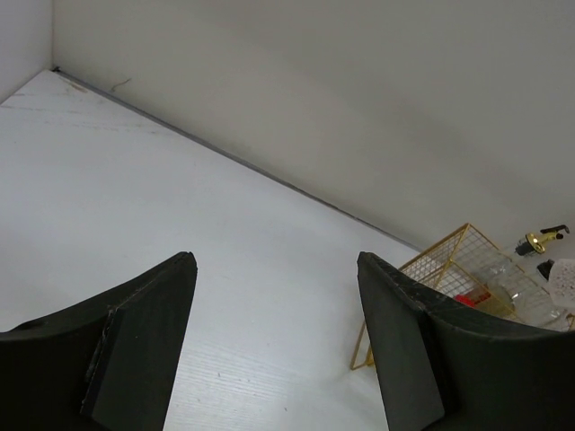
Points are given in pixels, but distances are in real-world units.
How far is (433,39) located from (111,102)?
56.2cm

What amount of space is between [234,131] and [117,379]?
0.656m

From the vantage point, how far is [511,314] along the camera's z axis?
57.1cm

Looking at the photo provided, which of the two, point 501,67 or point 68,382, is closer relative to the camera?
point 68,382

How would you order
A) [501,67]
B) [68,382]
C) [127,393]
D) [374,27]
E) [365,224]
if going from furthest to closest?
[365,224]
[501,67]
[374,27]
[127,393]
[68,382]

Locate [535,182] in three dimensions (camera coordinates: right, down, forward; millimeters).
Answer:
(549, -85, 779)

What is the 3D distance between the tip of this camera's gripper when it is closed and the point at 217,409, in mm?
370

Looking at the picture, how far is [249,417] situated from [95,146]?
465mm

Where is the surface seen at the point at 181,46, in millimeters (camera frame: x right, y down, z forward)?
(-179, -289, 578)

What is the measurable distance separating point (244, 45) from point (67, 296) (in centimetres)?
45.4

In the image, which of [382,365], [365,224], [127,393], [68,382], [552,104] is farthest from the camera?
[365,224]

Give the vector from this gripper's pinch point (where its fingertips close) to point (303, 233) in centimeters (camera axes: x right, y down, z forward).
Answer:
(3.2, 1.0, 55.9)

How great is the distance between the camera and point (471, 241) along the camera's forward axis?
598 millimetres

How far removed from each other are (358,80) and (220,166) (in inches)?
11.88

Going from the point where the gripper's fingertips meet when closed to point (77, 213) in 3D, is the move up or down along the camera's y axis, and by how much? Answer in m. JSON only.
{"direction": "up", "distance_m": 0.026}

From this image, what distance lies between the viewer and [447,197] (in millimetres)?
820

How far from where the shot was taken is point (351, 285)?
0.700 meters

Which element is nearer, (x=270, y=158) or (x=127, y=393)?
(x=127, y=393)

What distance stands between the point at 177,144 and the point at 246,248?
24.2 cm

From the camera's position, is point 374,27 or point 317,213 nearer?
point 374,27

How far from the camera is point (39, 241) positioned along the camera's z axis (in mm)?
434

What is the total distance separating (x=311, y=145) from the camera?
2.360 feet

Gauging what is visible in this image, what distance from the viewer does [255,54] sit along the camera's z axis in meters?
0.586

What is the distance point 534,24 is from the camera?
541mm

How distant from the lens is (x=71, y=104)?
57.8cm

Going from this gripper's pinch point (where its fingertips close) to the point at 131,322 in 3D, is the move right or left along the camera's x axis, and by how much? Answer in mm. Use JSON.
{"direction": "left", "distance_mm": 34}

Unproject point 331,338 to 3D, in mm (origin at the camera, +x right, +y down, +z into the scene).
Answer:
(71, 200, 598)
